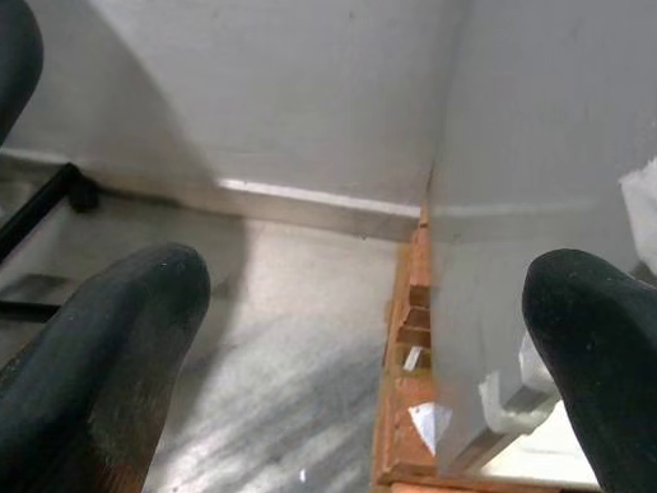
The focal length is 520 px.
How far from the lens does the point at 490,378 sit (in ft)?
1.093

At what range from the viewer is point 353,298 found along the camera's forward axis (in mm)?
869

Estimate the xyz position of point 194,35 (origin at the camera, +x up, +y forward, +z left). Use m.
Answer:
(0.276, 0.673, 0.176)

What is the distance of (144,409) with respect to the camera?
76 mm

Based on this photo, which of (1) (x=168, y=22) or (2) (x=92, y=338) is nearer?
(2) (x=92, y=338)

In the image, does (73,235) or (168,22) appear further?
(73,235)

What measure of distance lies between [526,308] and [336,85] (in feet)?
2.085

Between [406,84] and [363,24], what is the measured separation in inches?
3.86

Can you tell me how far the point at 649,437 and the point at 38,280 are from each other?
97.7cm

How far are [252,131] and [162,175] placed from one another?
21.8 centimetres

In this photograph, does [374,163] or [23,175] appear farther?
[23,175]

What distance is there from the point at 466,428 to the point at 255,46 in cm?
52.3

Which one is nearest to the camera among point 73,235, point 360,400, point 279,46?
point 279,46

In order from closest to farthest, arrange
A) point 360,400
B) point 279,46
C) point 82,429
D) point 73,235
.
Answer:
1. point 82,429
2. point 279,46
3. point 360,400
4. point 73,235

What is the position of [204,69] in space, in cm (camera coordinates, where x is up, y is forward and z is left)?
(24.5, 71.4, 17.2)

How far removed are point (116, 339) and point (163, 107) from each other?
2.567 feet

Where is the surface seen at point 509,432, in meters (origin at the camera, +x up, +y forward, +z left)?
(-0.118, 0.327, -0.114)

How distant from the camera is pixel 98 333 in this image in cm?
6.5

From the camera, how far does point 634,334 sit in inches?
2.68

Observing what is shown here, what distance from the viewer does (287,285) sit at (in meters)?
0.881

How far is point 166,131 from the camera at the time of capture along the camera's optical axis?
0.820m

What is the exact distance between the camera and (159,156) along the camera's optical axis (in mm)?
868

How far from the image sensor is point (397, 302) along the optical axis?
0.823 m
